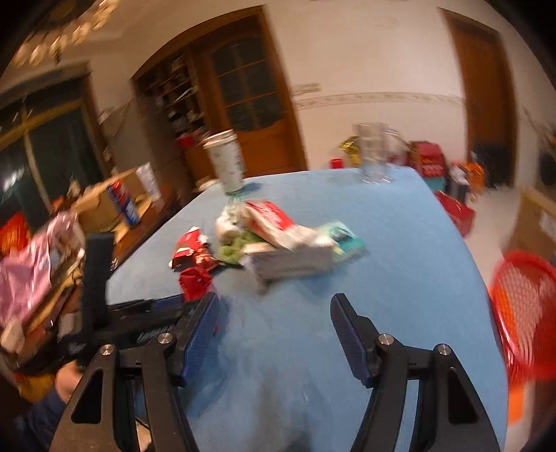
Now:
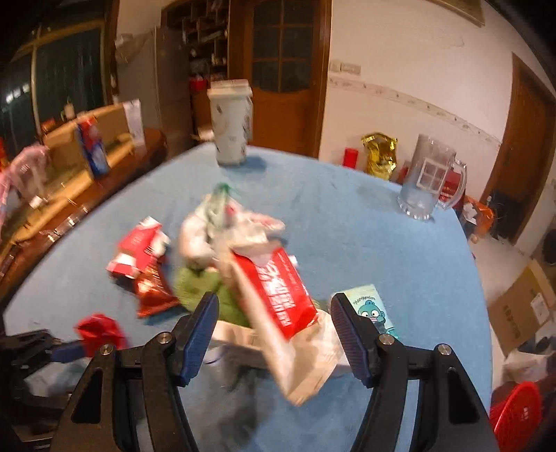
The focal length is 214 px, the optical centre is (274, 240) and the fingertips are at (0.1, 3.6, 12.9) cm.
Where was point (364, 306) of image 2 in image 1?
[333, 230]
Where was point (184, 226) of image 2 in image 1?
[216, 222]
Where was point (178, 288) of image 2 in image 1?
[219, 255]
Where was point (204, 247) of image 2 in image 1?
[232, 226]
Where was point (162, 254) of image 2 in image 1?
[205, 242]
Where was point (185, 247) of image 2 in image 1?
[220, 229]
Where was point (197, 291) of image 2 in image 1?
[232, 252]
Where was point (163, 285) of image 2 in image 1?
[211, 254]
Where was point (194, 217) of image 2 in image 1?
[220, 216]
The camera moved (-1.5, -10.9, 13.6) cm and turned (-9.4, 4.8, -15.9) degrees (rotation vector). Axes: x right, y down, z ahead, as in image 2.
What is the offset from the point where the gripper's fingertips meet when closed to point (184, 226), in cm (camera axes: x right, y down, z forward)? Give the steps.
Same point in image 1: (216, 222)
Lens distortion: small
Corrected for the turn = (216, 222) rotated by (9.4, -4.8, 15.9) degrees = (207, 166)
Shift in y = 166 - 226 = -60 px
Pixels from centre = 166 - 240 = -74 px
Depth = (focal length * move down - pixels from centre * move ahead) / shift = (214 * (-10.9) - (-74) * 13.6) / (-60) = (-2332.6 - (-1006.4)) / (-60) = -1326.2 / (-60) = 22.1 cm
Right of the camera ≈ -9.9 cm
Down from the camera ≈ -1.5 cm
Offset = (right, down, depth) - fingertips = (-9.9, -1.5, 22.1) - (0.1, 3.6, 12.9) = (-10.0, -5.1, 9.2) cm
Between the fingers? no
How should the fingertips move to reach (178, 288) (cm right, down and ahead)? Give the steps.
Same point in image 1: (219, 255)
Lens distortion: small
Corrected for the turn = (219, 255) rotated by (9.4, -4.8, 15.9) degrees = (202, 201)
Shift in y = 201 - 288 = -87 px
Pixels from centre = 201 - 240 = -39 px
Depth = (focal length * move down - pixels from centre * move ahead) / shift = (214 * (-10.9) - (-39) * 13.6) / (-87) = (-2332.6 - (-530.4)) / (-87) = -1802.2 / (-87) = 20.7 cm
Right of the camera ≈ -10.2 cm
Down from the camera ≈ 5.1 cm
Offset = (right, down, depth) - fingertips = (-10.2, 5.1, 20.7) - (0.1, 3.6, 12.9) = (-10.3, 1.5, 7.8) cm
Between the fingers? no
